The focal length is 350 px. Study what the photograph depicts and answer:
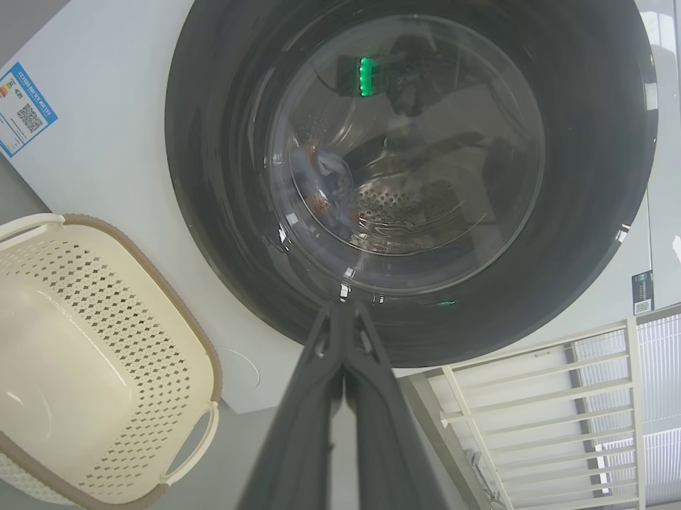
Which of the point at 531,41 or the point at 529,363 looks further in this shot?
the point at 529,363

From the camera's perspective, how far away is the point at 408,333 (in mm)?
432

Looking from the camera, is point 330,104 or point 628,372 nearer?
point 330,104

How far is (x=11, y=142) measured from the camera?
1.372 ft

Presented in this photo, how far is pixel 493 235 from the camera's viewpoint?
0.38m

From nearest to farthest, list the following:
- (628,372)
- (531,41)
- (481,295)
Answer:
1. (531,41)
2. (481,295)
3. (628,372)

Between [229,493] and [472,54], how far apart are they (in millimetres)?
721

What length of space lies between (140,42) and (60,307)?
1.140ft

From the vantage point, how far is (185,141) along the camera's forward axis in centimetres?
35.0

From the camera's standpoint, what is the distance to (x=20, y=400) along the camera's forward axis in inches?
14.92

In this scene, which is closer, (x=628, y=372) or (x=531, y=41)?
(x=531, y=41)

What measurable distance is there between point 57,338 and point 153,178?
0.24 m

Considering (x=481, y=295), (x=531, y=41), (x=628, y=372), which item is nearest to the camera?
(x=531, y=41)

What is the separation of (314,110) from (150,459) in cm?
43.1

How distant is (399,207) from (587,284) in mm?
216

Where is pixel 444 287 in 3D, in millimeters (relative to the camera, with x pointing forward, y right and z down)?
(413, 126, 40)

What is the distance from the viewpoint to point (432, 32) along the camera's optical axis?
31.0 centimetres

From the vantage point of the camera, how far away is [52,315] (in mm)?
442

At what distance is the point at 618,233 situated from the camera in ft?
1.05

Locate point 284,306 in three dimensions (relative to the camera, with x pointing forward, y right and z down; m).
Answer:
(0.421, -0.067, 0.063)

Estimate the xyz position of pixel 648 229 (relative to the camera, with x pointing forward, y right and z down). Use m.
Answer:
(0.362, 0.345, -0.028)

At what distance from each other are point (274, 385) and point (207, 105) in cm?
43.6

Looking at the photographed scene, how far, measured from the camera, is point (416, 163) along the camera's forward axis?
0.38 metres
